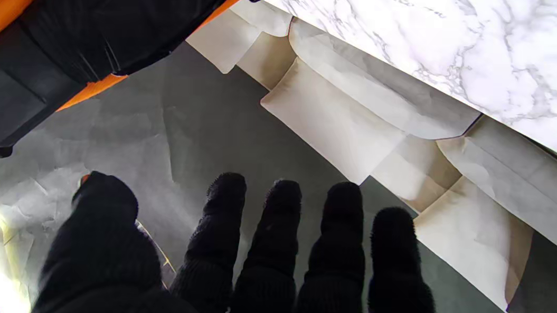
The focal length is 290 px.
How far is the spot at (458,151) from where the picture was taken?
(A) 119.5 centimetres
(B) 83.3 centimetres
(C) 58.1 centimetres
(C) 58.1 centimetres
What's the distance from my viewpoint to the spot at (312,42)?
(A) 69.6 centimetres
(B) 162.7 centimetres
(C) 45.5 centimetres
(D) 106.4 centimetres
(A) 69.6 centimetres
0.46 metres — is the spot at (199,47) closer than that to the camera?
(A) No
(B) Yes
(A) No
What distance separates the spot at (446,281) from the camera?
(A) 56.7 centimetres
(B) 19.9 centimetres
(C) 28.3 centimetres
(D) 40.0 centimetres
(A) 56.7 centimetres
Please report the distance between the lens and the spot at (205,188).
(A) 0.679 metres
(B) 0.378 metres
(A) 0.679 metres
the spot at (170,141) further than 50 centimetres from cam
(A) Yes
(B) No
(A) Yes
